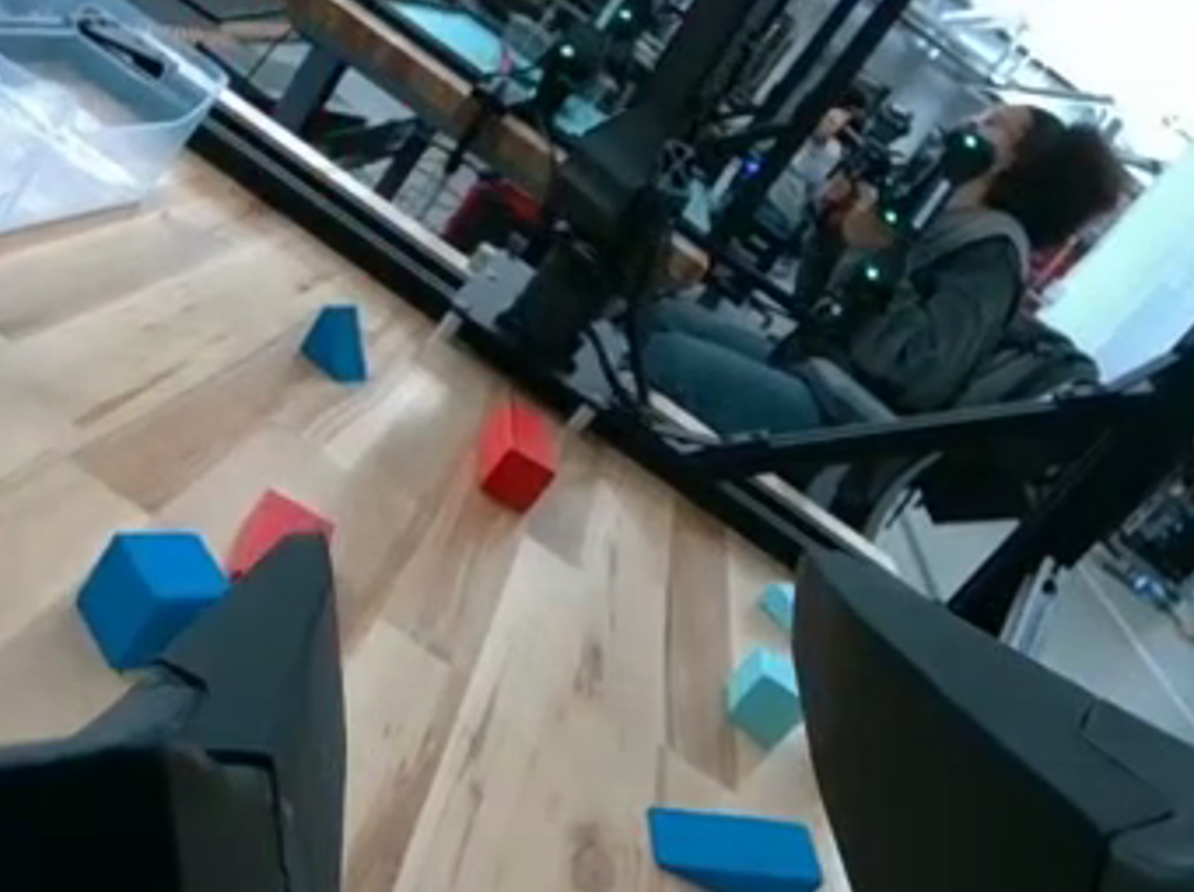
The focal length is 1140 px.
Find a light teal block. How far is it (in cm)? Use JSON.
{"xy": [765, 687], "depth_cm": 54.6}
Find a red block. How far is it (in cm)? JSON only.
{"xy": [516, 435], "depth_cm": 60.6}
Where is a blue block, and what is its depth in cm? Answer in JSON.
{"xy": [740, 855], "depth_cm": 43.0}
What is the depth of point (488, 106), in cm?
173.5
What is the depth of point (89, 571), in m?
0.365
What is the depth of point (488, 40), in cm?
203.5
